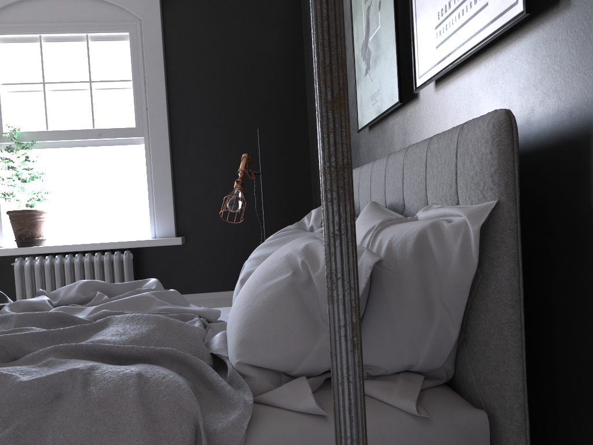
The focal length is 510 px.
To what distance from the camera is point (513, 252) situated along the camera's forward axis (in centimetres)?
121

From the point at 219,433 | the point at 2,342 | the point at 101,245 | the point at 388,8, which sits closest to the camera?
the point at 219,433

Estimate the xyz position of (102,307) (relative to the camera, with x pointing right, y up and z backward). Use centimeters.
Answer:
(-79, -30, -209)

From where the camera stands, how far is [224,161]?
519 centimetres

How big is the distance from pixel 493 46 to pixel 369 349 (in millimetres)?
942

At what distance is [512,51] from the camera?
139cm

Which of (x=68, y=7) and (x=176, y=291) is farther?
(x=68, y=7)

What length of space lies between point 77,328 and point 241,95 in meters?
3.80

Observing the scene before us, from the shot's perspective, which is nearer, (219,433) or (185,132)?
(219,433)

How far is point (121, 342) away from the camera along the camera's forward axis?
5.34 feet

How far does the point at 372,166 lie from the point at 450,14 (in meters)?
0.79

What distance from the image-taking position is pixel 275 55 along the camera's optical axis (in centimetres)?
521

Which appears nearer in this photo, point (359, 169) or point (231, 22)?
point (359, 169)

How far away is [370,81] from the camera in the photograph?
104 inches

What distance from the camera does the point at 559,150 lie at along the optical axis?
122cm

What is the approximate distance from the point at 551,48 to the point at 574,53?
3.5 inches

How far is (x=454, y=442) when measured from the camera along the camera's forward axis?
1.22 metres

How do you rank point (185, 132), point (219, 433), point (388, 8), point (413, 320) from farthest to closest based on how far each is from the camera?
point (185, 132), point (388, 8), point (413, 320), point (219, 433)

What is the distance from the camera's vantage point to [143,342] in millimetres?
1636

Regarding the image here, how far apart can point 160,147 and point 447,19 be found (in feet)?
12.4

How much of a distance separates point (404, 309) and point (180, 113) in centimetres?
425

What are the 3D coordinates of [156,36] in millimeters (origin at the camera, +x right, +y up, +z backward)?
(-1351, 1889, -4938)

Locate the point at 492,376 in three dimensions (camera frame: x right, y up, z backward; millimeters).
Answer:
(490, -360, -1282)
